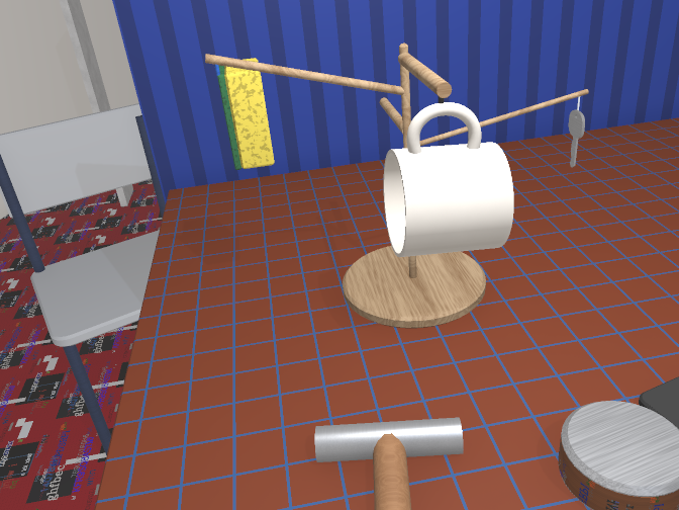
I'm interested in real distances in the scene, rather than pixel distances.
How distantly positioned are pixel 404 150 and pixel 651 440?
0.272 metres

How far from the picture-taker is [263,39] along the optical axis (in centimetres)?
89.2

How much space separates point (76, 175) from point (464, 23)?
1219mm

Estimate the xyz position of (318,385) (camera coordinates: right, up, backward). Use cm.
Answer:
(-1.8, -11.6, -54.8)

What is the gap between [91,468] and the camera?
170.9 cm

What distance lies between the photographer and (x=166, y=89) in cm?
90.5

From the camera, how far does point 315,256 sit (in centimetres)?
75.0

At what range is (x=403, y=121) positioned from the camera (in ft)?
1.887

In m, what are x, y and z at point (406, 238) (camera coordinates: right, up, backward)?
(0.051, 0.013, -0.461)

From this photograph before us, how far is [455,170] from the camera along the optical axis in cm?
45.8

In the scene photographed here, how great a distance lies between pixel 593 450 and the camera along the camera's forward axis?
411 mm

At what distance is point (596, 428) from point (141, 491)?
0.337m

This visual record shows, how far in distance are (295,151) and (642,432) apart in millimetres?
690

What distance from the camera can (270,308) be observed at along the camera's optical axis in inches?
26.05

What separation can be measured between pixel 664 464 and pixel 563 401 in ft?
0.362

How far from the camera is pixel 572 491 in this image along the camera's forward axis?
1.372 ft

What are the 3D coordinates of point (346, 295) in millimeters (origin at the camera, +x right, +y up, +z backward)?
(7, -43, -648)
